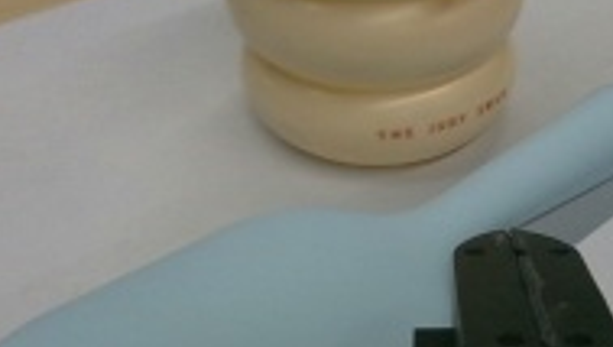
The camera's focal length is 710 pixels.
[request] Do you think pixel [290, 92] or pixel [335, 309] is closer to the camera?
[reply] pixel [335, 309]
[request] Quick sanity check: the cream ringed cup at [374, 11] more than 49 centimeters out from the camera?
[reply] No.
